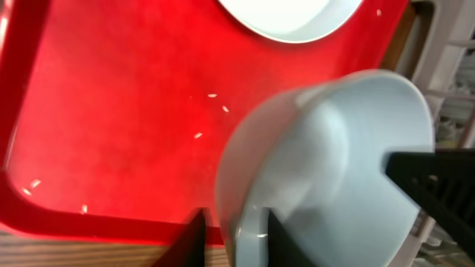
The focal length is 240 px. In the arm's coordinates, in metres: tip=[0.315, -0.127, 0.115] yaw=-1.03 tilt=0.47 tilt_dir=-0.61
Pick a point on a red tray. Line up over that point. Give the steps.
Red tray: at (113, 70)
Going straight down, the gripper lands at: (175, 137)
Gap right in the image ≈ -0.041 m
Gap up in the image ≈ 0.056 m
Image right, in the arm's axes = (cos(yaw), sin(yaw)) = (cos(-1.03), sin(-1.03)) = (0.515, -0.857)
Image up, in the arm's axes = (-sin(yaw), cos(yaw)) = (0.857, 0.515)
Move = gap right * image right + gap up * image up = -0.041 * (0.515, -0.857) + 0.056 * (0.857, 0.515) = (0.027, 0.064) m
Target = tip + move = (0.315, -0.127) + (0.027, 0.064) = (0.342, -0.063) m
Distance to move = sqrt(0.027^2 + 0.064^2) = 0.069 m
Lined up before the move (within 0.02 m)? 0.069 >= 0.02, so no
